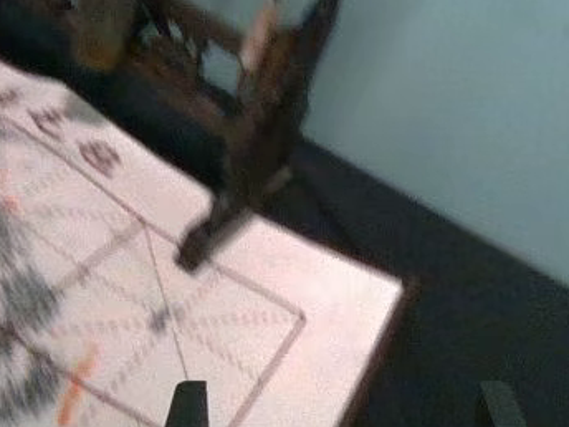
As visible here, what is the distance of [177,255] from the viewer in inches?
13.28

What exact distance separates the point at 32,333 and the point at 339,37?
27.0cm

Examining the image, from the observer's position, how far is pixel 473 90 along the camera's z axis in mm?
411

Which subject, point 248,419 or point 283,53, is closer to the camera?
point 248,419

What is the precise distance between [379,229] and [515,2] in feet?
0.526

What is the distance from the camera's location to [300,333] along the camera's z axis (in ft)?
1.074

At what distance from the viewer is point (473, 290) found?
1.302ft

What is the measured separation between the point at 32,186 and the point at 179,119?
12.1 centimetres

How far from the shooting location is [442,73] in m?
0.416

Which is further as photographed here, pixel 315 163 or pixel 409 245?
pixel 315 163

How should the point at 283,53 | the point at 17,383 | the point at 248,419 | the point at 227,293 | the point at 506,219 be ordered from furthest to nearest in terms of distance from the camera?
1. the point at 506,219
2. the point at 227,293
3. the point at 283,53
4. the point at 248,419
5. the point at 17,383

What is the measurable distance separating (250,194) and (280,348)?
84 mm

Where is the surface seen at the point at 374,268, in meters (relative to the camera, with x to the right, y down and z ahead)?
(0.052, 0.032, 0.376)

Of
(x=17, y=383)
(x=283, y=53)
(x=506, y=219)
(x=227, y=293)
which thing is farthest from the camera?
(x=506, y=219)

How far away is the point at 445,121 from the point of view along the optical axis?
42.8 centimetres

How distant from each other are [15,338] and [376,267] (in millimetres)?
198

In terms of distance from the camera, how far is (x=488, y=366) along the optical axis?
0.352 meters

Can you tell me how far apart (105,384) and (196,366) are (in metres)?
0.040

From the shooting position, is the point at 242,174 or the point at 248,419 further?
the point at 242,174

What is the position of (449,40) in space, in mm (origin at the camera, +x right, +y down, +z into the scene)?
(105, -110, 406)

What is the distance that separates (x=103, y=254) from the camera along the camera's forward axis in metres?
0.325

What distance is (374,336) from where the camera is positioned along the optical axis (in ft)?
1.109

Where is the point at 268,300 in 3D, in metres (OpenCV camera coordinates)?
(-0.008, 0.044, 0.337)
